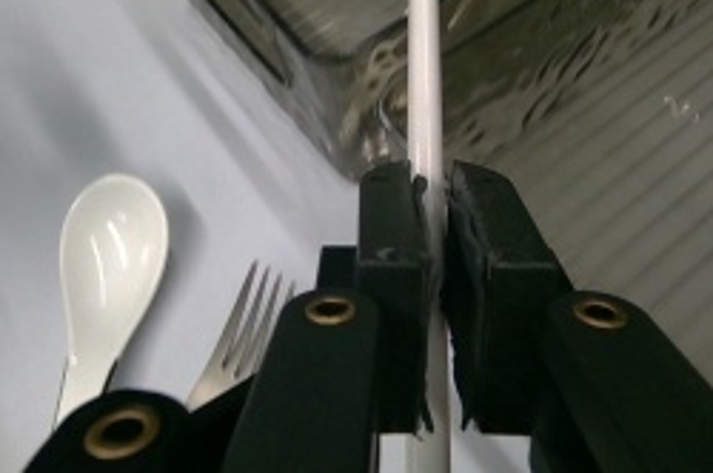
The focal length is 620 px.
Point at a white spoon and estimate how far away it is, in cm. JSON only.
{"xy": [112, 229], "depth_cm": 23.1}
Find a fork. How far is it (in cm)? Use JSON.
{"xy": [235, 357], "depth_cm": 21.5}
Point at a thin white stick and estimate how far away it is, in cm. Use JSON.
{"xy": [429, 451], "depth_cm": 8.4}
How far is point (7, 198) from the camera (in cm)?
26.3
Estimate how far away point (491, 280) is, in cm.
7.4
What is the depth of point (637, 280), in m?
0.212
